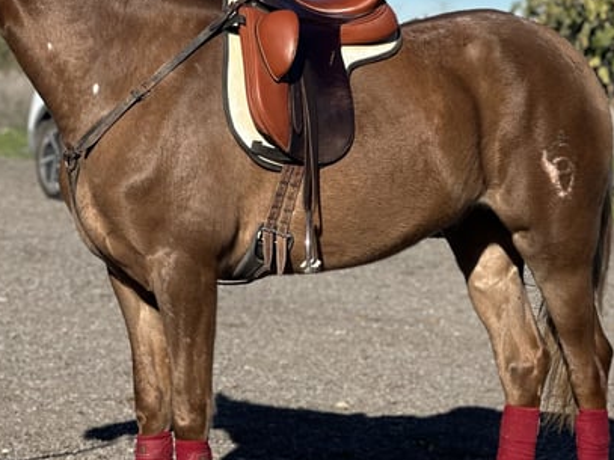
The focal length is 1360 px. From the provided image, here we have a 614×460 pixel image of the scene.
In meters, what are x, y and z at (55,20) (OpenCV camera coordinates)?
(-0.88, -0.73, 4.72)

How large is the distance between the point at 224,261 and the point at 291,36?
0.82m

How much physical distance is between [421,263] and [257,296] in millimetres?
2732

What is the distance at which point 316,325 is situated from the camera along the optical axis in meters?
10.2

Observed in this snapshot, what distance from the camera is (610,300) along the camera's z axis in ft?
38.1

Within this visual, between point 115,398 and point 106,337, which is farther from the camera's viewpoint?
point 106,337

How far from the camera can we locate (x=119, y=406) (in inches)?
296

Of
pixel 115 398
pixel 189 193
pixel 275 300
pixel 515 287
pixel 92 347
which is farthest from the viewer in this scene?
pixel 275 300

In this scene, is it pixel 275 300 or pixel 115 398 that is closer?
pixel 115 398

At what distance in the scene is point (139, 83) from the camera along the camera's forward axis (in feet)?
15.6

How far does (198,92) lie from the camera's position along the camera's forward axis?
475cm

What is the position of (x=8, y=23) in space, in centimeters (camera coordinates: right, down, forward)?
(-105, -72, 475)

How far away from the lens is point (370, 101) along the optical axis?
16.4ft

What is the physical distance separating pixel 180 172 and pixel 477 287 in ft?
5.64

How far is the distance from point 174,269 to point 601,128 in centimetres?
191

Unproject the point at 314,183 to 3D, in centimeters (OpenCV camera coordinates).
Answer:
(3, -17, 481)

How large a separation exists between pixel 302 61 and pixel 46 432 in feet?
9.74

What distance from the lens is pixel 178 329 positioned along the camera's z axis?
4.64 meters

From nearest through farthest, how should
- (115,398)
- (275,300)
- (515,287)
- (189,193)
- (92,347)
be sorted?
1. (189,193)
2. (515,287)
3. (115,398)
4. (92,347)
5. (275,300)

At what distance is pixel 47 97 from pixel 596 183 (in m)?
2.17

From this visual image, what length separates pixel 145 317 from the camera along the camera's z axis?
4963 mm

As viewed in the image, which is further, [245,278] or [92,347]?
[92,347]

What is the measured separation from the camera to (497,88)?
17.3 feet
